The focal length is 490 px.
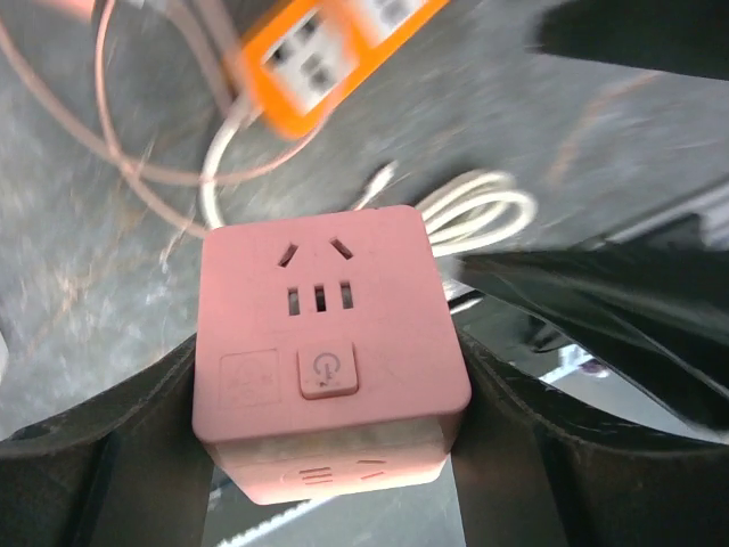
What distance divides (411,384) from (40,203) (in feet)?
0.700

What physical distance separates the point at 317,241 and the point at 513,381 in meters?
0.056

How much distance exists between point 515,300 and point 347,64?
0.510ft

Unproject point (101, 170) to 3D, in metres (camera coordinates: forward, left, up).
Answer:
(0.234, 0.128, 0.050)

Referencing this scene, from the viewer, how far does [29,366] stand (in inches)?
9.97

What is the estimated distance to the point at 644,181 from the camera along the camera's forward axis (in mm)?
422

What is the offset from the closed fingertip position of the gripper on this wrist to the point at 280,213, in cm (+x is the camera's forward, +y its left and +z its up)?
(13.6, 4.0, 5.4)

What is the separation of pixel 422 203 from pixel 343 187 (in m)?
0.053

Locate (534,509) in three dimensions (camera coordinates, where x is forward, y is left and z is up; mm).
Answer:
(77, -26, -37)

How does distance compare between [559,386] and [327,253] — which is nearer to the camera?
[327,253]

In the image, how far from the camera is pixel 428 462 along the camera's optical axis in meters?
0.122

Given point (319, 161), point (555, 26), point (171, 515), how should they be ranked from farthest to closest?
point (319, 161) → point (555, 26) → point (171, 515)

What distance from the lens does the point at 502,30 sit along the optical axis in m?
0.305

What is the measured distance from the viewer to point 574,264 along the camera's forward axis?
114mm

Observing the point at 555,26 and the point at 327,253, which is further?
the point at 555,26

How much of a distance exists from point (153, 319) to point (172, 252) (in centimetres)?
4.2

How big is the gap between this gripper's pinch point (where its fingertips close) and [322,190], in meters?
0.158

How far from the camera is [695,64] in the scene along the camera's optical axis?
162mm

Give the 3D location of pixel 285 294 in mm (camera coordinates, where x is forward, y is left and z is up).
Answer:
(114, 19, -5)

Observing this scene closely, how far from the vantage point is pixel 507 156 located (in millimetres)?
344

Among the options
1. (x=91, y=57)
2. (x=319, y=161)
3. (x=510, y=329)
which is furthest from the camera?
(x=510, y=329)

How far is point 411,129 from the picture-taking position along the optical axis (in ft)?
0.993

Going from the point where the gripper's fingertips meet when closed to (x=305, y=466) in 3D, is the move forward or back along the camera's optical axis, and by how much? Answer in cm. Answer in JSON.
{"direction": "back", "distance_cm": 3.5}

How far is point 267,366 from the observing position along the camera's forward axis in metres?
0.105

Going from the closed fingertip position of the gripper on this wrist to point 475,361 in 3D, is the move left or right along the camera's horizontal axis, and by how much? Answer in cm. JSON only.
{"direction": "right", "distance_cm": 3.4}

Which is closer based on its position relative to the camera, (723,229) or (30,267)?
(30,267)

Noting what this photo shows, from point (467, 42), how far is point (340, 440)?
0.268m
